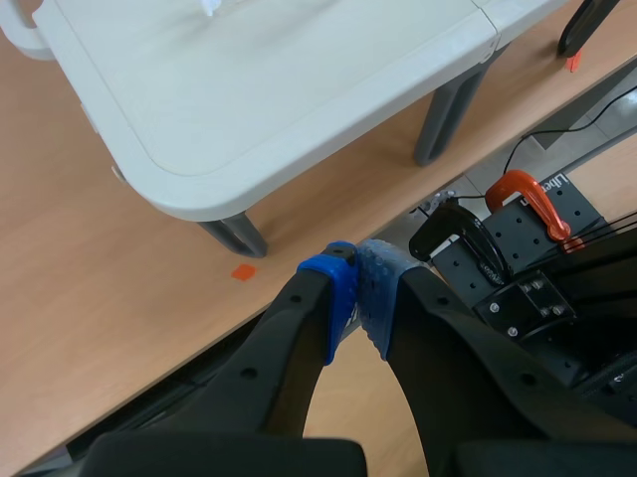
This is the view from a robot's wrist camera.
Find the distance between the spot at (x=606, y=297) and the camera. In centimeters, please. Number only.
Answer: 32.8
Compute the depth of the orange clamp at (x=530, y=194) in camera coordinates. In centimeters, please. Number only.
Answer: 44.6
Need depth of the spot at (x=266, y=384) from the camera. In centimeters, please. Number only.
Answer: 6.6
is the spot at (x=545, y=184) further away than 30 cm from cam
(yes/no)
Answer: yes
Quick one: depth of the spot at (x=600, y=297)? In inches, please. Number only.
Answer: 13.1
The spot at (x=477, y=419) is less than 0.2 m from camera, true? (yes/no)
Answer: yes
